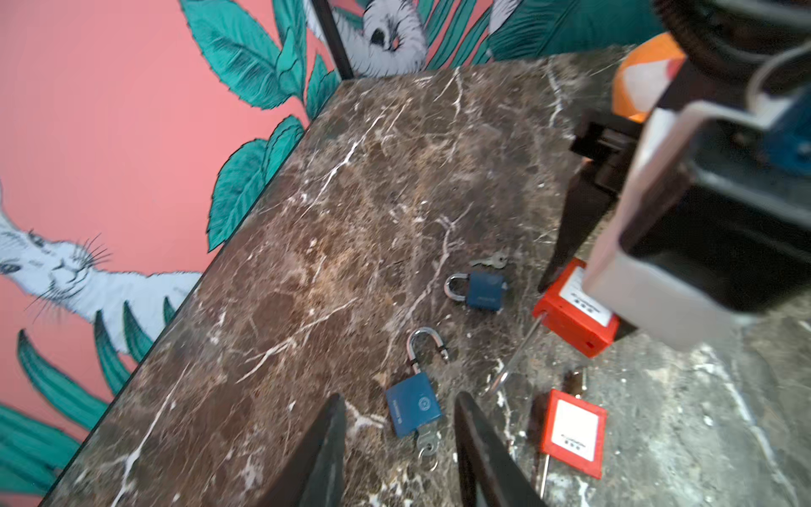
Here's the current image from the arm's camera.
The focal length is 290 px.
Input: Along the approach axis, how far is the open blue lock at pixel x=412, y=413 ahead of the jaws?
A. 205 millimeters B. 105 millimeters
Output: B
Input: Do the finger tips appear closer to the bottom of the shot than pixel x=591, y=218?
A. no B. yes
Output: B
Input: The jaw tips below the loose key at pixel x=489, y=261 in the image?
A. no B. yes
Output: B
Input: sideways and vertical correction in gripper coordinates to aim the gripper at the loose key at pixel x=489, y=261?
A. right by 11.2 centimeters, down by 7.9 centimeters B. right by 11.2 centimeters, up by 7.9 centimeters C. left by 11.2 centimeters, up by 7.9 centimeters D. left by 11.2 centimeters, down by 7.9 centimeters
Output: A
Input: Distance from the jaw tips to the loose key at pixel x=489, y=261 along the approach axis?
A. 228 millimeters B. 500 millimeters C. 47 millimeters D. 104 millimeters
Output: A
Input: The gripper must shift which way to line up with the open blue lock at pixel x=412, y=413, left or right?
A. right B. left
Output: A
